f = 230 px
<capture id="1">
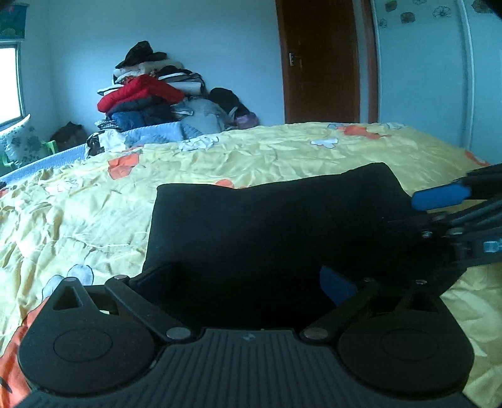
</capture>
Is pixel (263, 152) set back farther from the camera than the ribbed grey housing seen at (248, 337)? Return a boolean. true
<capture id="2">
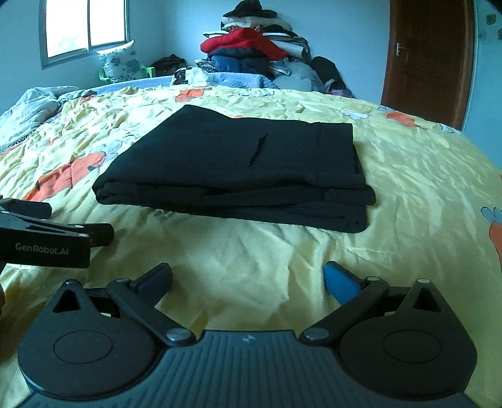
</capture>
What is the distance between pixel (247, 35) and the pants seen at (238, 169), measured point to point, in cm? 181.5 centimetres
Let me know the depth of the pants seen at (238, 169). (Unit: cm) 19.9 centimetres
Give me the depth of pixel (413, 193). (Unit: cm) 21.3 centimetres
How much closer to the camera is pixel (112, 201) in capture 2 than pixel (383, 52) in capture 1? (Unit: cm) 82.4 centimetres
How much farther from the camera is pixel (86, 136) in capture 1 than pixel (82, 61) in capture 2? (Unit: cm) 64.1 centimetres
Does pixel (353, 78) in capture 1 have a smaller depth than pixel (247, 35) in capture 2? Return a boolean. false
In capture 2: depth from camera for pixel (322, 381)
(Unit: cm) 4.0 centimetres
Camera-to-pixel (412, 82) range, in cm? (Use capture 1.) 87.5 centimetres
